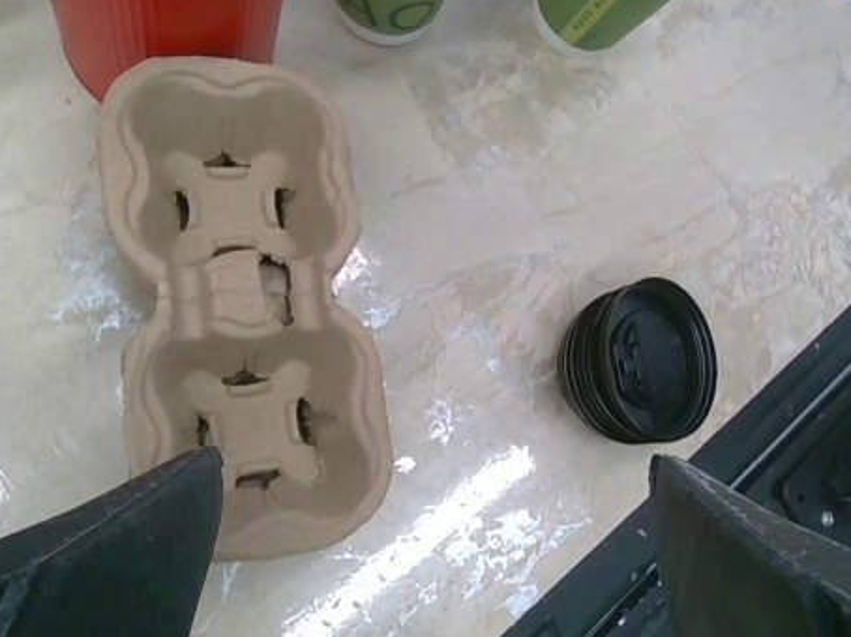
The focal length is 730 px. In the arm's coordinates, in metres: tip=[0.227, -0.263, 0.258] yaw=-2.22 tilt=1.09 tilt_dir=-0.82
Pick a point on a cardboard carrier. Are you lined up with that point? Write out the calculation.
Cardboard carrier: at (237, 323)
Where the gripper would land if lowered straight down: (311, 490)
Error right in the image ≈ -0.037 m
Error up in the image ≈ 0.066 m
Image right, in the arm's axes = (cos(yaw), sin(yaw)) = (cos(-2.22), sin(-2.22)) = (-0.605, -0.797)
Image up, in the arm's axes = (-sin(yaw), cos(yaw)) = (0.797, -0.605)
Move = error right × image right + error up × image up = -0.037 × (-0.605, -0.797) + 0.066 × (0.797, -0.605) = (0.075, -0.010) m
Goal = tip + move = (0.227, -0.263) + (0.075, -0.010) = (0.302, -0.273) m
Length of the move = √(0.075² + (-0.010)²) = 0.076 m
Lined up (within 0.02 m)? 0.076 ≥ 0.02, so no
